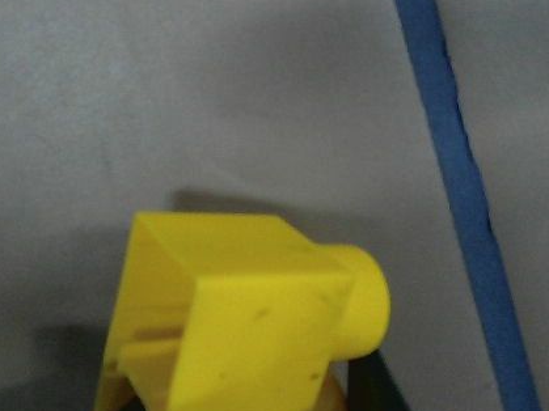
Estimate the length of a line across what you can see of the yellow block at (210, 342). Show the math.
Real size ~ 4.7 cm
Opposite edges: (112, 321), (329, 369)
Apparent size = sqrt((329 - 112)**2 + (369 - 321)**2) = 222 px
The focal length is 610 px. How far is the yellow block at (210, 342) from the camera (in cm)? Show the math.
Depth = focal length * real size / apparent size = 610 * 4.7 / 222 = 12.9 cm
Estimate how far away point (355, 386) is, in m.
0.14
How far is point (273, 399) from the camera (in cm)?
12.8
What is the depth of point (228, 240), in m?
0.13
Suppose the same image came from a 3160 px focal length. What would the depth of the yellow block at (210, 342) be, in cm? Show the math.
Depth = focal length * real size / apparent size = 3160 * 4.7 / 222 = 66.9 cm
